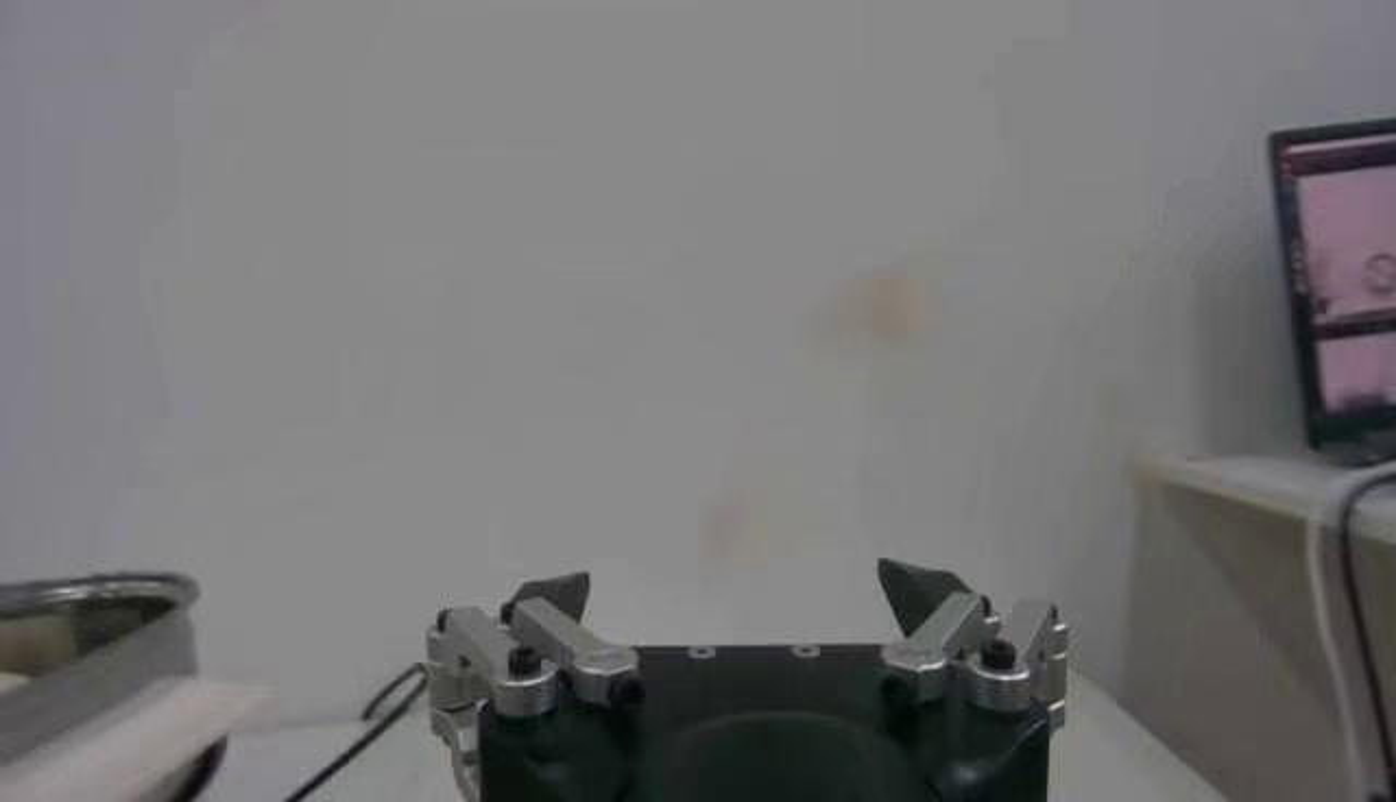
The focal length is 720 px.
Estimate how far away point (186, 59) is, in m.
0.628
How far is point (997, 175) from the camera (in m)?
0.647
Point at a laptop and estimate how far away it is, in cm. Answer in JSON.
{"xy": [1336, 284], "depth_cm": 56.5}
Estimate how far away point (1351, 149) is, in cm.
57.1
